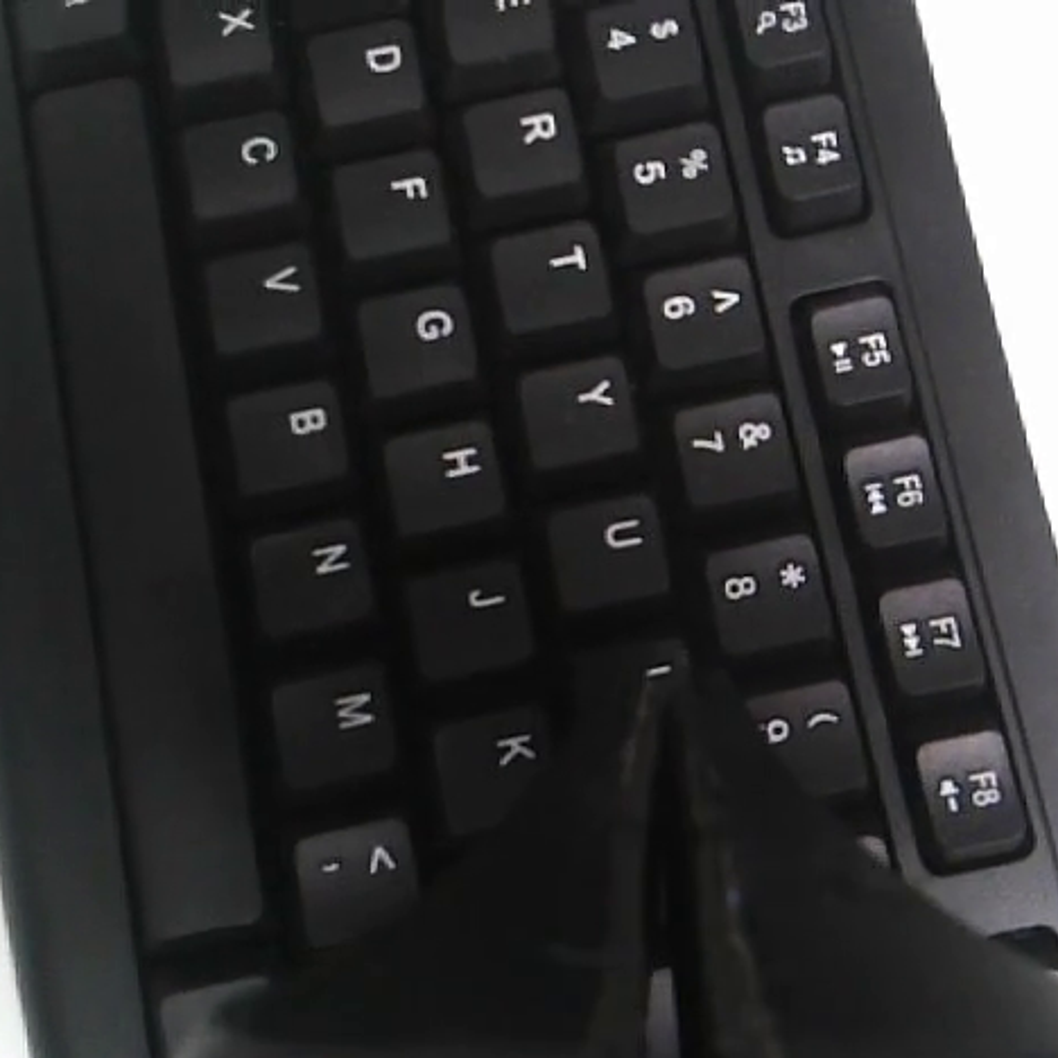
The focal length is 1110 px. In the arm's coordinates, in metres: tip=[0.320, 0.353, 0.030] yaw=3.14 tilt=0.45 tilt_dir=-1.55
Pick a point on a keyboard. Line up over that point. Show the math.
Keyboard: pixel (435, 371)
Where the gripper would land: (661, 775)
Gap right in the image: about -0.031 m
Gap up in the image: about 0.052 m
Image right, in the arm's axes = (cos(yaw), sin(yaw)) = (cos(3.14), sin(3.14)) = (-1.000, 0.002)
Image up, in the arm's axes = (-sin(yaw), cos(yaw)) = (-0.002, -1.000)
Move = gap right * image right + gap up * image up = -0.031 * (-1.000, 0.002) + 0.052 * (-0.002, -1.000) = (0.031, -0.052) m
Goal = tip + move = (0.320, 0.353) + (0.031, -0.052) = (0.351, 0.301) m
Length of the move = sqrt(0.031^2 + (-0.052)^2) = 0.061 m
Lined up already (within 0.02 m)? 0.061 >= 0.02, so no
